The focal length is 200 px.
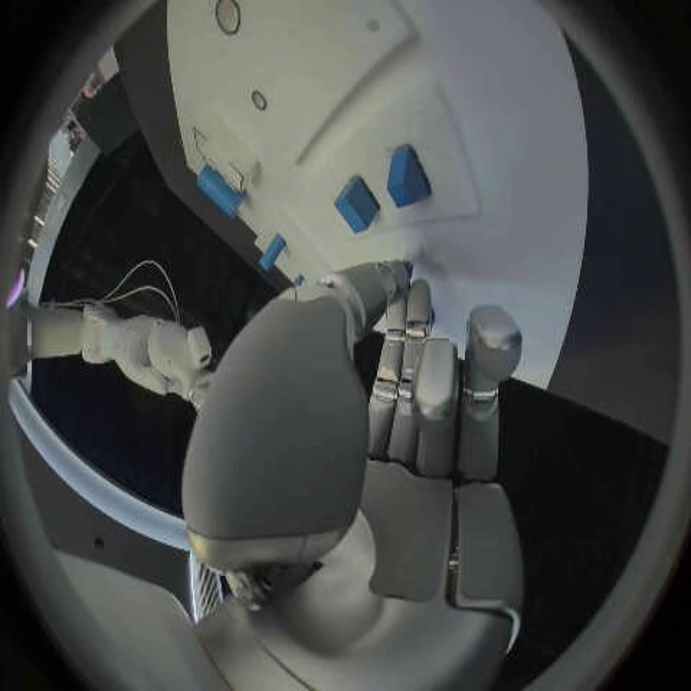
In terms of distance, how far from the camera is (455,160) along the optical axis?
6.0 cm

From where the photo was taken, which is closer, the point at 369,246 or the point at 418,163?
the point at 418,163

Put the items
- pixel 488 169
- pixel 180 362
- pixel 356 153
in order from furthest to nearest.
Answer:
pixel 180 362, pixel 356 153, pixel 488 169

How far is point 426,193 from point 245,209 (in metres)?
0.263

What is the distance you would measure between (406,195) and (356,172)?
4.2 centimetres

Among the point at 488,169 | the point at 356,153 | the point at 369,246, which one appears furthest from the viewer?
the point at 369,246

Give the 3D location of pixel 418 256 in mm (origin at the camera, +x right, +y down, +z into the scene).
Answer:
(48, -48, 122)

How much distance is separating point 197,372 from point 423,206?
0.351 metres

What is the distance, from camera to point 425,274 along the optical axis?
0.132m

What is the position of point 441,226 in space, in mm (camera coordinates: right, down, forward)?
(51, -51, 90)

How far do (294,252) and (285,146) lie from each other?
0.476 ft

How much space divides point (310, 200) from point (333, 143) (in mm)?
61

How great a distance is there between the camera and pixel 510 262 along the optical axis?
0.077 m

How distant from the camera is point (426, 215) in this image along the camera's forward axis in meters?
0.090

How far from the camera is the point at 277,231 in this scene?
0.225 metres

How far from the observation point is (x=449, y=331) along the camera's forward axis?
176 mm

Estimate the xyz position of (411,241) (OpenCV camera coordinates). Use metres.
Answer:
(0.041, -0.053, 0.114)

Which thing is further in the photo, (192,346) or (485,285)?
(192,346)

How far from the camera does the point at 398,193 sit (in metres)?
0.071

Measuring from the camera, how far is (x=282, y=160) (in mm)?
118

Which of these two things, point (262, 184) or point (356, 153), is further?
point (262, 184)

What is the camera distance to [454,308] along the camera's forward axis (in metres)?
0.143

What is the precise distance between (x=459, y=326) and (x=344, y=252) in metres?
0.120
